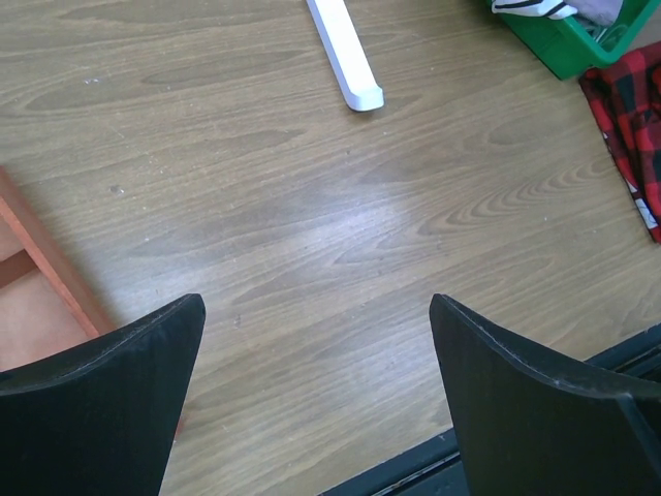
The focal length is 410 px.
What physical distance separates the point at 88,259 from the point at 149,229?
5.3 centimetres

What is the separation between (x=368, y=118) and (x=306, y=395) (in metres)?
0.273

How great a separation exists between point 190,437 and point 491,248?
0.334 meters

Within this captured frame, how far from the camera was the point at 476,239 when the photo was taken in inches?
16.43

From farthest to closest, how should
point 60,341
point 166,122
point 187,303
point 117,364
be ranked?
1. point 166,122
2. point 60,341
3. point 187,303
4. point 117,364

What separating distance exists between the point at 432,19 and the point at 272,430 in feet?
1.492

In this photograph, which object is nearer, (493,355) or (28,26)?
(493,355)

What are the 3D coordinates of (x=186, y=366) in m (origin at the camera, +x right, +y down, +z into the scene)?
(-0.048, 0.037, 0.133)

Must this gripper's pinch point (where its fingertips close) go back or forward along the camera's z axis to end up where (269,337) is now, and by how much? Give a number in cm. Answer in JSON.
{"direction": "forward", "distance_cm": 20.5}

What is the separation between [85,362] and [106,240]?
0.287m

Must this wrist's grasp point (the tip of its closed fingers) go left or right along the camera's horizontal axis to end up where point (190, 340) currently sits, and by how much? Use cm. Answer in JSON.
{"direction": "left", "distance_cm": 4.2}

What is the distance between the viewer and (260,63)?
391 mm

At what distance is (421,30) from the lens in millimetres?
441

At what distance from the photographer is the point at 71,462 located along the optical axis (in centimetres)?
7.6

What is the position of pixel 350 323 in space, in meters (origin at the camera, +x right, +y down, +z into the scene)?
(0.016, 0.065, 0.373)

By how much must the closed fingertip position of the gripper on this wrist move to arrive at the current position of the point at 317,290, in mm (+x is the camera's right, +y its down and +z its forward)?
(-8, 16, 222)

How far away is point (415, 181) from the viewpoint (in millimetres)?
411

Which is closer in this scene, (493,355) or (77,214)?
(493,355)

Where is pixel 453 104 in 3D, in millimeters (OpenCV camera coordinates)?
(131, -160, 436)

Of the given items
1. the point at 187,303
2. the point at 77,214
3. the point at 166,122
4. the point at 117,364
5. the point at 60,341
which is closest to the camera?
the point at 117,364

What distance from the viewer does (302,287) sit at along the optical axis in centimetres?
36.8

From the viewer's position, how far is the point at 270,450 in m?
0.341

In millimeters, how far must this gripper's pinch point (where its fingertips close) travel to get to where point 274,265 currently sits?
221

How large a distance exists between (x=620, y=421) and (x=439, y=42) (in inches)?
18.66

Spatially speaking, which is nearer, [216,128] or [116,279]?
[116,279]

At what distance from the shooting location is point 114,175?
0.345 m

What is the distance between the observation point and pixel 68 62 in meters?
0.350
